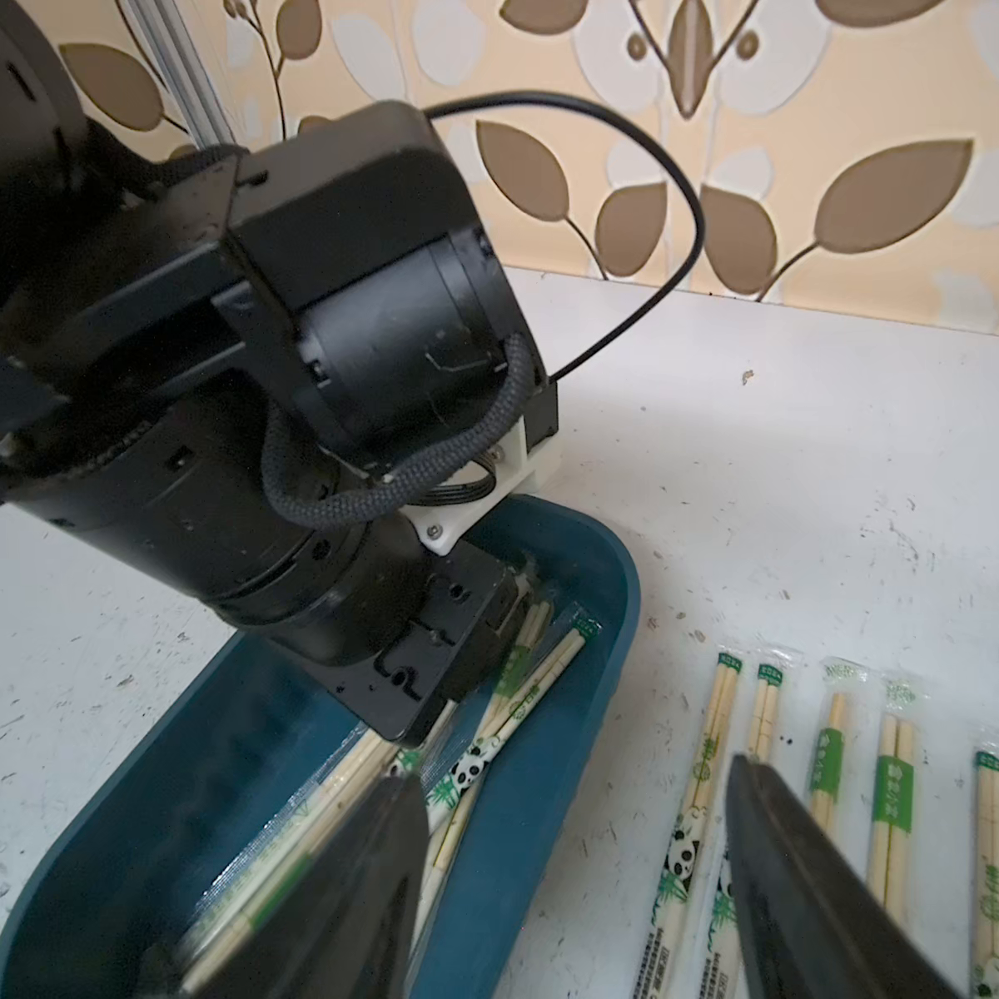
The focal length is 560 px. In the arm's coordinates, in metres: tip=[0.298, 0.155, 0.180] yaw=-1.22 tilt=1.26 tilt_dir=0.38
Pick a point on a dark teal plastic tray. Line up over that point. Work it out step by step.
Dark teal plastic tray: pixel (250, 730)
Where the gripper would land: (612, 972)
Offset right in the picture ≈ -0.167 m
Offset up in the picture ≈ 0.081 m
Picture right, in the arm's axes = (cos(yaw), sin(yaw)) = (cos(-1.22), sin(-1.22)) = (0.344, -0.939)
Picture up, in the arm's axes = (-sin(yaw), cos(yaw)) = (0.939, 0.344)
Move = offset right × picture right + offset up × picture up = -0.167 × (0.344, -0.939) + 0.081 × (0.939, 0.344) = (0.019, 0.185) m
Goal = tip + move = (0.298, 0.155) + (0.019, 0.185) = (0.317, 0.340) m
Distance to move = √(0.019² + 0.185²) = 0.186 m
Lined up before the move (within 0.02 m)? 0.186 ≥ 0.02, so no
